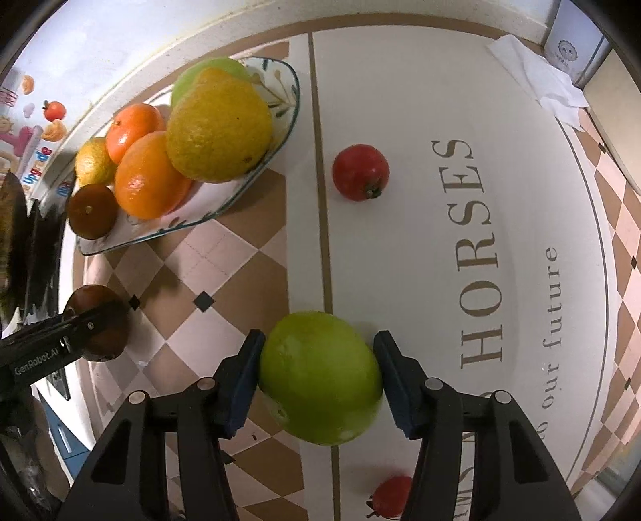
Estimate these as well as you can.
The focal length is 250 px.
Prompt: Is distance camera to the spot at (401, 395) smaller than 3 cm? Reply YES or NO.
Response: NO

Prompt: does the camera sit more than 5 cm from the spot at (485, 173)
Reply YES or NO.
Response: YES

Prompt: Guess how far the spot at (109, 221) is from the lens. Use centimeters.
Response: That's 16.2 cm.

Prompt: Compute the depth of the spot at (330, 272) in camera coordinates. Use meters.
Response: Looks like 0.136 m.

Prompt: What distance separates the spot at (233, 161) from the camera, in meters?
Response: Looks like 0.111 m.

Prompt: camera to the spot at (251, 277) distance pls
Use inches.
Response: Somewhere near 5.7 in.

